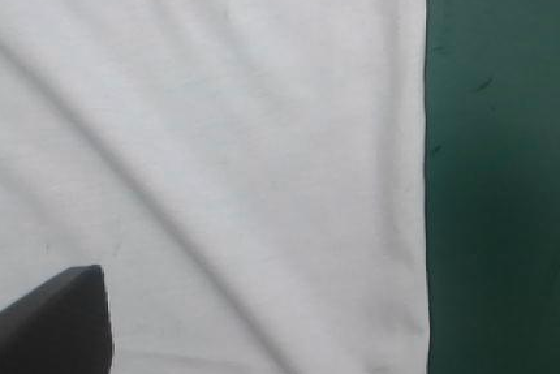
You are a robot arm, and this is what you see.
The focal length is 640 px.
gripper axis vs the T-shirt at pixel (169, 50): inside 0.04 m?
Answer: nope
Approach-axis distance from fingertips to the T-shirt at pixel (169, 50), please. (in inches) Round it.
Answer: 7
